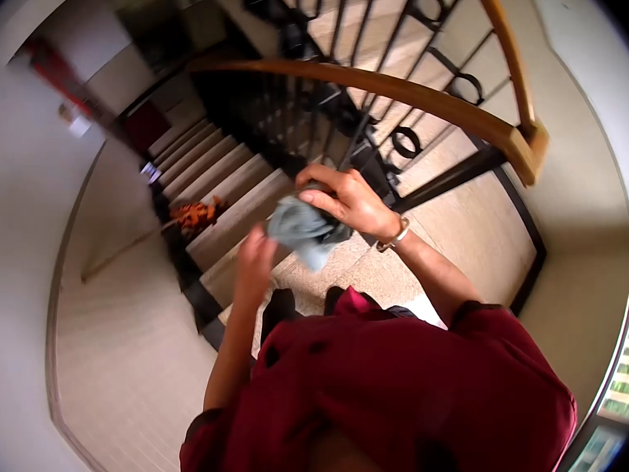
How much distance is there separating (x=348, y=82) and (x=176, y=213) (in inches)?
58.26

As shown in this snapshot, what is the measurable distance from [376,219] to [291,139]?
114.3 cm

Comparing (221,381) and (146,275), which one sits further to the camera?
(146,275)

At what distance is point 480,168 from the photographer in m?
0.48

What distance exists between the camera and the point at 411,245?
0.999ft

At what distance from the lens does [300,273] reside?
125.0cm

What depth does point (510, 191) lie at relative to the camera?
1522mm

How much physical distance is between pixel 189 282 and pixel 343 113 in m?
1.50

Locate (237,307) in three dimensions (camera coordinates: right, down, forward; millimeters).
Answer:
(-105, 98, 324)

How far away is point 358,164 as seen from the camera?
1.29 meters

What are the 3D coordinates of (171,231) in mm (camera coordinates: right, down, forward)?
(-1009, -34, 1556)

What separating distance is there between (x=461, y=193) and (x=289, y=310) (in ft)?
4.41

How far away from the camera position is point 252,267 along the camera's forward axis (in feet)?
1.07

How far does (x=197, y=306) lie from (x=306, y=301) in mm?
665

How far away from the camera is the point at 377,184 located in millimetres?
1132

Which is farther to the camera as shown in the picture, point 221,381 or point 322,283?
point 322,283

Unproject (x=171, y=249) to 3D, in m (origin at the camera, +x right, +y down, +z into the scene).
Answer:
(-1.014, 0.090, 1.569)

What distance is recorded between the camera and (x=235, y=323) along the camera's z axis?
321mm

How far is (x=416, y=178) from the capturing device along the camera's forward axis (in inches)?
53.34

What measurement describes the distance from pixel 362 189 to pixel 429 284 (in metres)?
0.16
